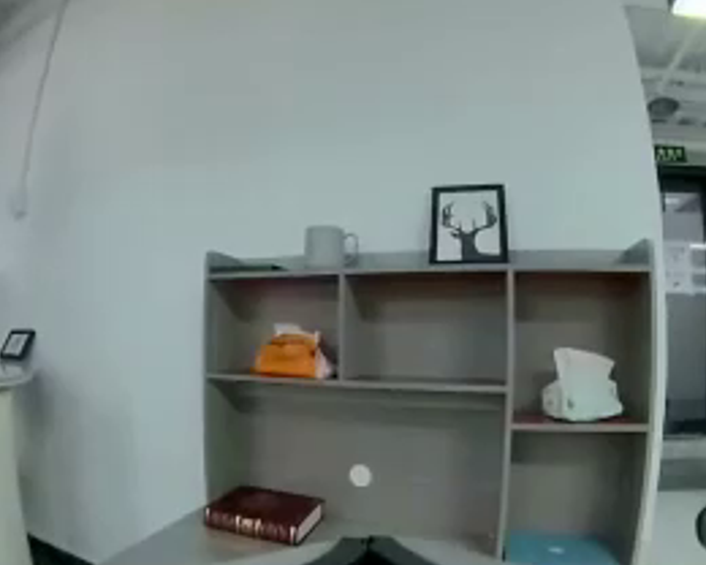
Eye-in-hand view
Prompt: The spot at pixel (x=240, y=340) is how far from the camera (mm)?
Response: It's about 968 mm away.

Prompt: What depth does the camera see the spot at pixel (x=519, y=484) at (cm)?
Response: Its depth is about 73.9 cm.

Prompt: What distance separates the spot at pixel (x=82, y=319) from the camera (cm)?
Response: It's about 116.4 cm away.

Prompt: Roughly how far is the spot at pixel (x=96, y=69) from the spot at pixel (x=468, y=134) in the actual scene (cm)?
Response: Straight line: 134.6 cm.

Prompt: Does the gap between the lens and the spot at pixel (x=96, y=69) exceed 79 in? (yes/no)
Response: no

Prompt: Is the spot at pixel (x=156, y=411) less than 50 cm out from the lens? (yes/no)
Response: no

